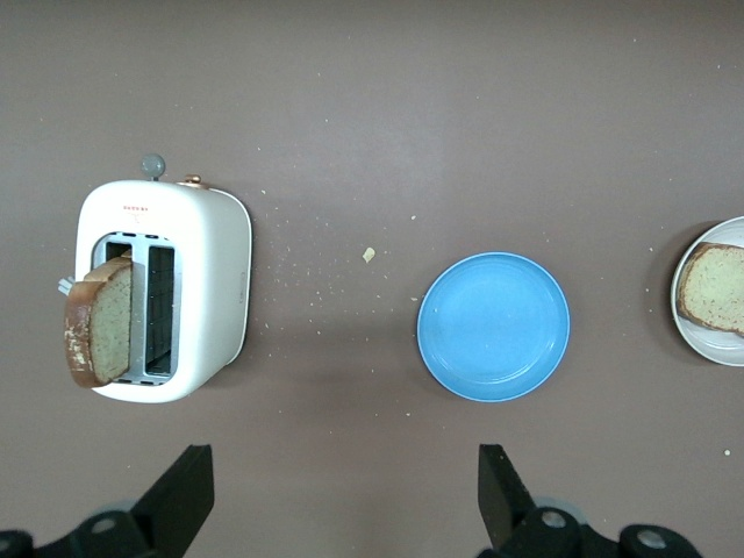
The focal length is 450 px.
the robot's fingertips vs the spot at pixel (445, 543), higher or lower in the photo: higher
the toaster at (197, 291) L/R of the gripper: left
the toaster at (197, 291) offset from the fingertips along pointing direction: 28 cm
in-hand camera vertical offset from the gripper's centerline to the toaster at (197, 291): up by 3 cm
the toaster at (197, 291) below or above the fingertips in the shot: above
